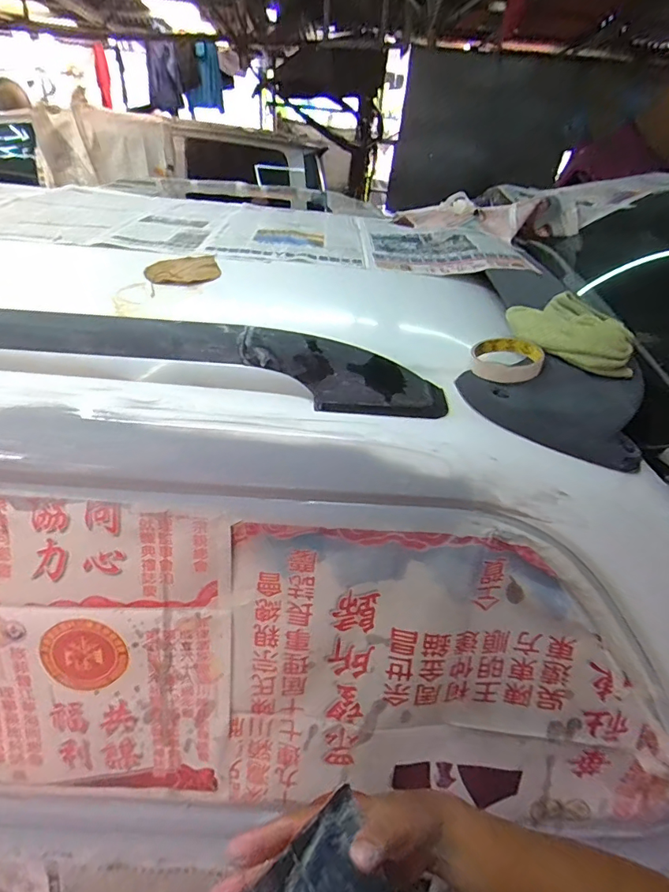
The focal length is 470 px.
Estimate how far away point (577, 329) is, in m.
0.562
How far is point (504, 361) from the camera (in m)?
0.549
